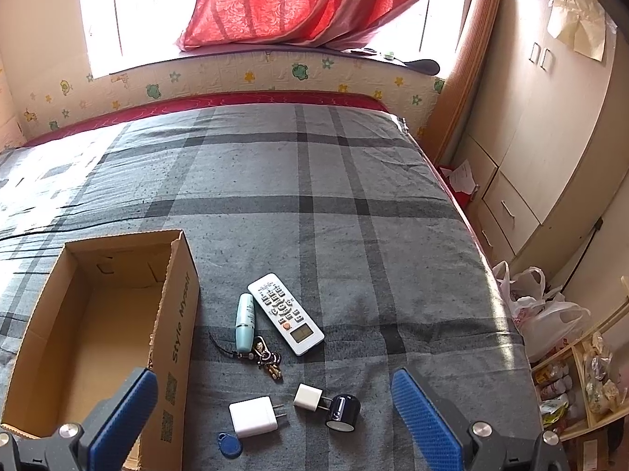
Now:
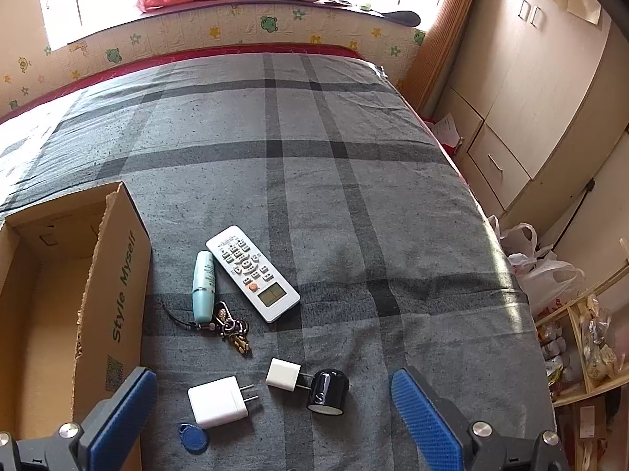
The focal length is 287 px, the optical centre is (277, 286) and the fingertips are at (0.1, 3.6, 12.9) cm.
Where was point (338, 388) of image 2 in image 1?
[351, 409]
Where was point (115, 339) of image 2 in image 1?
[174, 360]
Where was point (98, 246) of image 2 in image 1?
[166, 285]
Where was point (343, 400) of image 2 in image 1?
[355, 419]
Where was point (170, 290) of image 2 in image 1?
[216, 323]
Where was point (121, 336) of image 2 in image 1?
[178, 357]
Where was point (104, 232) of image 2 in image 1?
[170, 273]
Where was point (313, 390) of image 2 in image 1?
[331, 410]
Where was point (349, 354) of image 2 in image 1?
[362, 383]
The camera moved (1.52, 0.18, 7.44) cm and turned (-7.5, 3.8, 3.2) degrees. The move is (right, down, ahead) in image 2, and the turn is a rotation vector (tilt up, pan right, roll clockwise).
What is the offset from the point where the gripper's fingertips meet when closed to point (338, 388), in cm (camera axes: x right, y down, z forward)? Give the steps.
Same point in image 1: (351, 409)
Lens distortion: too large to triangulate
Depth ≈ 25.5 cm
Right of the camera ≈ 5.7 cm
Down from the camera ≈ 9.6 cm
Offset = (right, down, depth) - fingertips = (5.7, 9.6, 25.5) - (0.1, 3.6, 12.9) = (5.6, 6.0, 12.6) cm
Between the fingers? no
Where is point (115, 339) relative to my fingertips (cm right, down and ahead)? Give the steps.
Same point in image 1: (174, 360)
Lens distortion: too large to triangulate
Depth ≈ 23.7 cm
Right of the camera ≈ -15.3 cm
Down from the camera ≈ 5.0 cm
Offset = (right, down, depth) - fingertips = (-15.3, 5.0, 23.7) - (0.1, 3.6, 12.9) = (-15.4, 1.4, 10.8) cm
Between the fingers? no
